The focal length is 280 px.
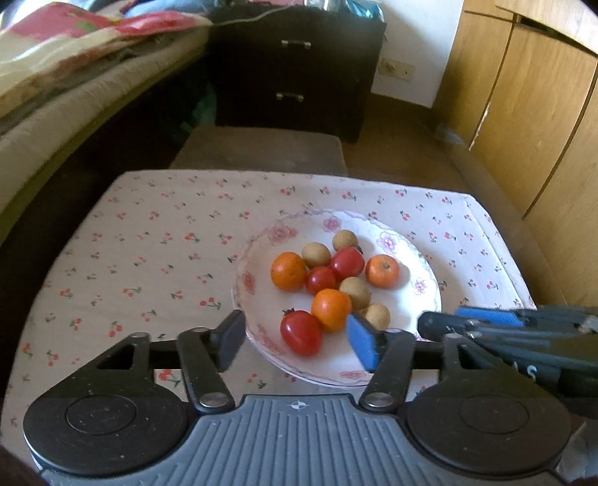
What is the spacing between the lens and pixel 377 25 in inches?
25.40

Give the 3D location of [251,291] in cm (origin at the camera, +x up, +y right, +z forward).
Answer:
(-3.1, -3.9, 23.1)

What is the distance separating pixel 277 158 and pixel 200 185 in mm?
135

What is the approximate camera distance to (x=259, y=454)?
0.144ft

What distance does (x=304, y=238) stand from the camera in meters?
0.283

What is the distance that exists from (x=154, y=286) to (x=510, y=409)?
273 millimetres

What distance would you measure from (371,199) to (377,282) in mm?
150

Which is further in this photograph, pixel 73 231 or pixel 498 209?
pixel 498 209

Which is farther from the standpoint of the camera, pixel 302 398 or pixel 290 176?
pixel 290 176

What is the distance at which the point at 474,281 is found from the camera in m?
0.287

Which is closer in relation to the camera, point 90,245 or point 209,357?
point 209,357

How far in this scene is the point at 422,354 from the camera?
0.286ft

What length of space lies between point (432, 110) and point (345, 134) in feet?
2.080

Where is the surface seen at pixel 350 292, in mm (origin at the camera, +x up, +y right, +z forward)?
(-33, 43, 228)

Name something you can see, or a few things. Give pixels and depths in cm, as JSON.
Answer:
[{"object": "plate", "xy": [423, 264], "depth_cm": 25.5}]

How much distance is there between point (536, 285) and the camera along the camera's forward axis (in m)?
0.584

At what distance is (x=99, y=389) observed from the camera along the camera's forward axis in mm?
54

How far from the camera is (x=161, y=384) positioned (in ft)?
0.604
